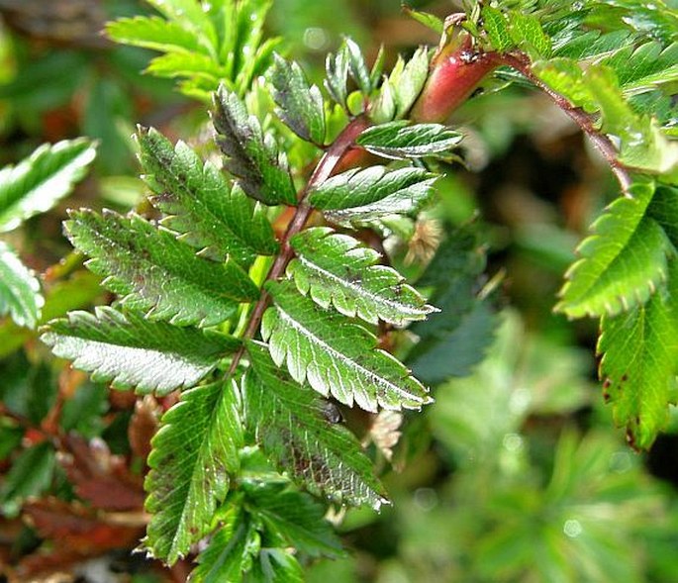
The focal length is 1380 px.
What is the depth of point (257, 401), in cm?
12.8
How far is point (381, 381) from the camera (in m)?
0.123
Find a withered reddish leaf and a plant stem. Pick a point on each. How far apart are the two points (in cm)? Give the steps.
Withered reddish leaf: pixel (81, 527), depth ≈ 15.4 cm
Plant stem: pixel (301, 220), depth ≈ 13.4 cm
Gap across the image ≈ 4.2 cm
Depth gap = 15.4 − 13.4 = 2.0 cm
Total distance = √(gap across the image² + depth gap²) = √(4.2² + 2.0²) = 4.7 cm
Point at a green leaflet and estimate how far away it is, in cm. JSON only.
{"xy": [137, 349], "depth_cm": 13.0}
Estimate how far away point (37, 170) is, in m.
0.161
